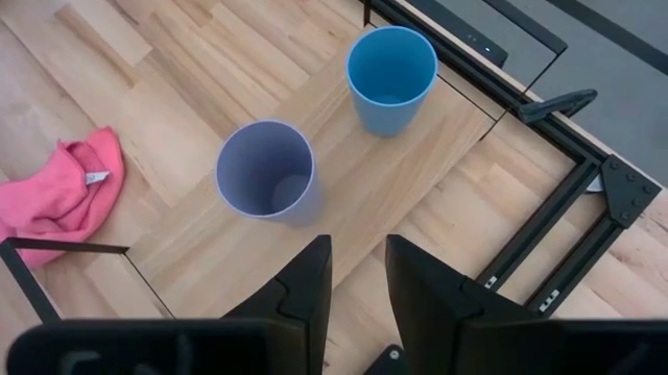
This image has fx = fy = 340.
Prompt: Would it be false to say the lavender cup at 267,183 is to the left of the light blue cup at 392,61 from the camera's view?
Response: No

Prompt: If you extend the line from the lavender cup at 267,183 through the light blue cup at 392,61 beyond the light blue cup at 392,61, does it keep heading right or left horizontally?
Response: Right

